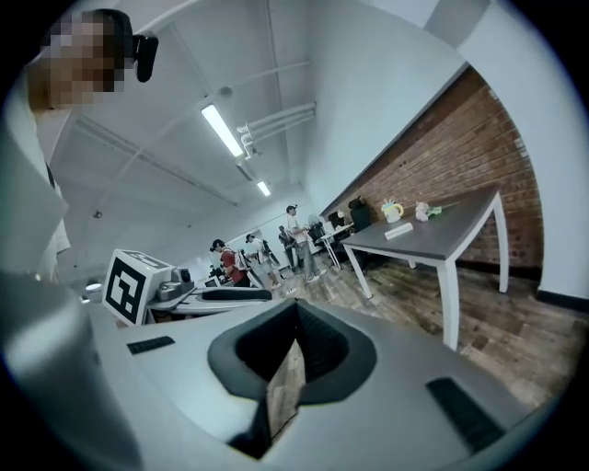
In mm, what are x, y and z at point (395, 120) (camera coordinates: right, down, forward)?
(850, -967, 849)

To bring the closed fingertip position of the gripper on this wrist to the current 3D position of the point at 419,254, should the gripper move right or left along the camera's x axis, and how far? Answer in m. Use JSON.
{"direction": "right", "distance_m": 0.466}

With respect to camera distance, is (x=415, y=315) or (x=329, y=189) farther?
(x=329, y=189)

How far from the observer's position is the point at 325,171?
2.86m

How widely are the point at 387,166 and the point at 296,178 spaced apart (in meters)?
4.09

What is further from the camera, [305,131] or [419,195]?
[305,131]

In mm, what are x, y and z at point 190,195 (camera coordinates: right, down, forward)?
(-2954, -1023, 3255)

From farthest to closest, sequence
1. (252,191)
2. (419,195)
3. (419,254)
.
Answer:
(252,191)
(419,195)
(419,254)

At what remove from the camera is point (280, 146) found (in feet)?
10.16

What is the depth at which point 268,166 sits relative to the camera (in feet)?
12.28

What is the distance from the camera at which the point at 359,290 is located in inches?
66.18

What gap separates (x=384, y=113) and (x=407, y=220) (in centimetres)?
99.3

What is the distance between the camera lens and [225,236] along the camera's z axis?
504.7 centimetres

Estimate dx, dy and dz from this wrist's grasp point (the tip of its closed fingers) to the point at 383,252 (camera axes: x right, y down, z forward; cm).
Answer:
(48.8, 5.9, 58.9)

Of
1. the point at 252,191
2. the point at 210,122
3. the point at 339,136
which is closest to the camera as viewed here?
the point at 210,122

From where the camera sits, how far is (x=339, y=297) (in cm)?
175.7

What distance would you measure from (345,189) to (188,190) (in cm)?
380.7

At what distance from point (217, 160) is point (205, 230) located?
3.11 m

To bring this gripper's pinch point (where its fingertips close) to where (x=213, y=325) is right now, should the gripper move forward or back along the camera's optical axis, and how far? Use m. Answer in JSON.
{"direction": "back", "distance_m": 0.053}

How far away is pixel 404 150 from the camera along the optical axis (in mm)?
1049

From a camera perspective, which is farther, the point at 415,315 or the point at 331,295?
the point at 331,295

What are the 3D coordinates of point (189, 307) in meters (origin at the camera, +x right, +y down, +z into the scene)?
(-0.116, 0.082, 0.118)

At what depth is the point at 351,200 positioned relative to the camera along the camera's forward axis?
266.5cm

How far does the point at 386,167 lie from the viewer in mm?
1403

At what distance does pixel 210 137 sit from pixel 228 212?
3.52 meters

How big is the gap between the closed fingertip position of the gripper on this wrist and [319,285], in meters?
2.55

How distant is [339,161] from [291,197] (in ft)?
11.05
